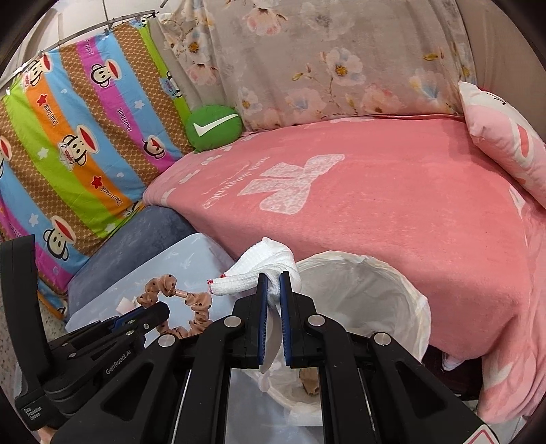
**what depth is the spot at pixel [275, 311] at
Round it.**
The spot at pixel [275, 311] sits about 13 centimeters away.

**Which one is deeper in the image, the spot at pixel [174, 206] or the bin at [392, 273]?**
The spot at pixel [174, 206] is deeper.

**The spot at pixel [315, 125] to the spot at pixel [113, 158], how far? Round it.**
Around 101 centimeters.

